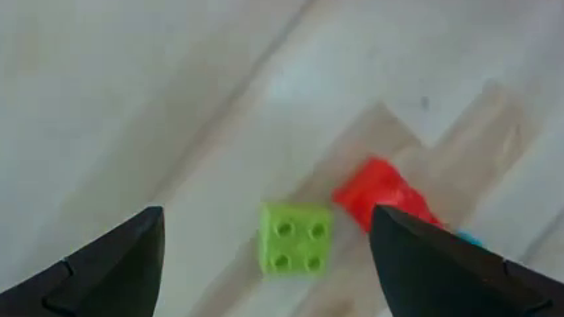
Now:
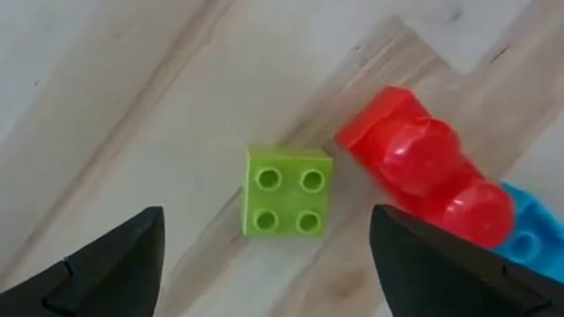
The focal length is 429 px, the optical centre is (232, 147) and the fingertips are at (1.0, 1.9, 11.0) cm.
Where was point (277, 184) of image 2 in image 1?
[291, 233]
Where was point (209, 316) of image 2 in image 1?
out of view
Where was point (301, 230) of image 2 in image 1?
[308, 269]
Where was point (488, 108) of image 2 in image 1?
[447, 174]
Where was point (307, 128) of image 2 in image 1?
[310, 189]
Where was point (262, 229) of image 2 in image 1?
[278, 269]
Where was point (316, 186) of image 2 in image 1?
[320, 235]
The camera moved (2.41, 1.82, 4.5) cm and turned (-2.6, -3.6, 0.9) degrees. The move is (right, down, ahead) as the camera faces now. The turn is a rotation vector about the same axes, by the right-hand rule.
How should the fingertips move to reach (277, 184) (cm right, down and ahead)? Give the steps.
In image 1: (291, 233)
Lens distortion: small
With the camera's turn undone = (291, 233) rotated by (2.6, 3.6, -0.9) degrees = (319, 213)
Parallax in x = 319 - 277 = 42 px
Pixels from centre = 319 - 232 = 87 px
Depth = (focal length * move right - pixels from centre * move ahead) / parallax = (429 * 2.41 - 87 * 4.5) / 42 = (1033.89 - 391.5) / 42 = 642.39 / 42 = 15.3 cm
Right of the camera = (x - centre x) * depth / focal length = (277 - 232) * 15.3 / 429 = 1.6 cm
Down from the camera = (y - centre y) * depth / focal length = (184 - 147) * 15.3 / 429 = 1.3 cm
Offset = (right, down, depth) - fingertips = (1.6, 1.3, 15.3) - (1.0, 1.9, 11.0) = (0.6, -0.6, 4.3) cm
Between the fingers? no
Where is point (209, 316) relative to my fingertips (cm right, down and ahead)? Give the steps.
In image 1: out of view, so can't triangulate
Estimated depth ≈ 19.2 cm
Right of the camera = (x - centre x) * depth / focal length = (209 - 232) * 19.2 / 429 = -1.0 cm
Down from the camera = (y - centre y) * depth / focal length = (316 - 147) * 19.2 / 429 = 7.6 cm
Offset = (right, down, depth) - fingertips = (-1.0, 7.6, 19.2) - (1.0, 1.9, 11.0) = (-2.0, 5.7, 8.2) cm
Between the fingers? no
